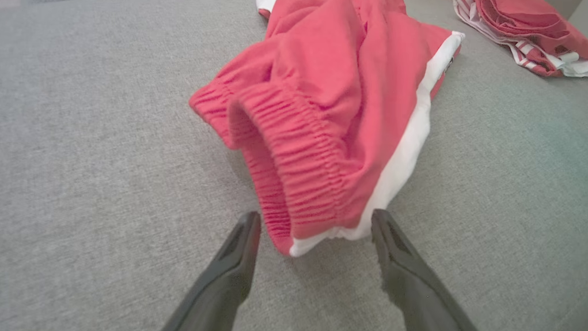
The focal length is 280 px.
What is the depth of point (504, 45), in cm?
34.5
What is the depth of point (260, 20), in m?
0.266
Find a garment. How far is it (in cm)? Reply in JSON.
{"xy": [348, 90], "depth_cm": 10.6}
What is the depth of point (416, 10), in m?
0.374
